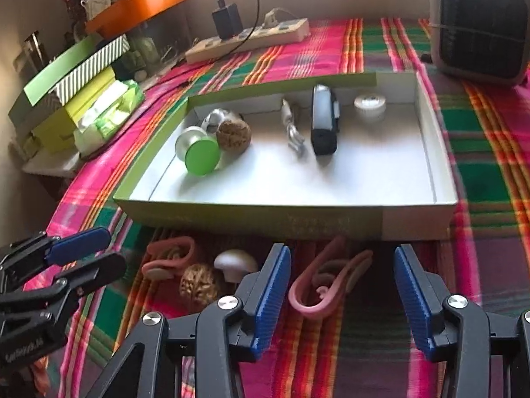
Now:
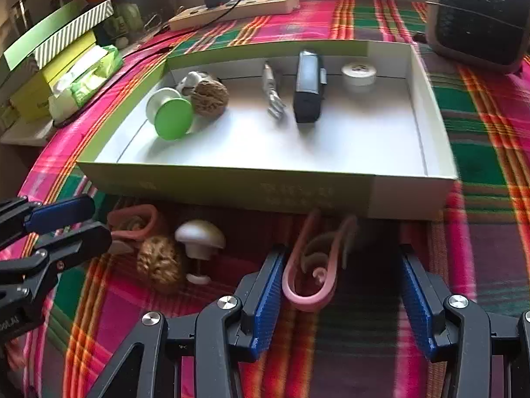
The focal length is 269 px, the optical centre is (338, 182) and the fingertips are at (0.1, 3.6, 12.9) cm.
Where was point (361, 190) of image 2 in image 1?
[375, 218]
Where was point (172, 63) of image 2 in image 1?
[194, 101]
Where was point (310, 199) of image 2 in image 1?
[331, 227]
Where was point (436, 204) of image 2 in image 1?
[444, 224]
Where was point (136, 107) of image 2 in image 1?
[165, 144]
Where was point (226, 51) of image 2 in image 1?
[245, 88]
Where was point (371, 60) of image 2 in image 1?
[381, 90]
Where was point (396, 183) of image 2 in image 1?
[403, 213]
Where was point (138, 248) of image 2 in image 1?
[179, 275]
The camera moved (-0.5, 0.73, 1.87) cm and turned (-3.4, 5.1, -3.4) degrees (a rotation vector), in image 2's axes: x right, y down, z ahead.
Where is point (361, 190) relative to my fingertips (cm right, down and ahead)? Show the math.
Same point in image 1: (375, 218)
Lens distortion: small
With the camera's turn undone = (375, 218) rotated by (3.4, -5.1, 3.4) degrees = (349, 203)
Shift in y = 203 - 190 = 13 px
Pixels from centre = 203 - 182 = 21 px
Depth = (focal length · move down - pixels from centre · move ahead) / shift = (269 · 0.73 - 21 · 1.87) / 13 = (196.37 - 39.27) / 13 = 157.1 / 13 = 12.1 cm
Right of the camera = (x - centre x) · depth / focal length = (361 - 338) · 12.1 / 269 = 1.0 cm
Down from the camera = (y - centre y) · depth / focal length = (190 - 182) · 12.1 / 269 = 0.4 cm
Offset = (right, down, depth) - fingertips = (1.0, 0.4, 12.1) - (0.1, 3.6, 12.9) = (0.9, -3.2, -0.8) cm
Between the fingers? no
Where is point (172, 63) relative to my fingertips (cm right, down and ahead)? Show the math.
Same point in image 1: (194, 101)
Lens distortion: too large to triangulate
Depth ≈ 21.5 cm
Right of the camera ≈ -16.8 cm
Down from the camera ≈ -12.0 cm
Offset = (right, down, depth) - fingertips = (-16.8, -12.0, 21.5) - (0.1, 3.6, 12.9) = (-16.9, -15.6, 8.6) cm
Between the fingers? no
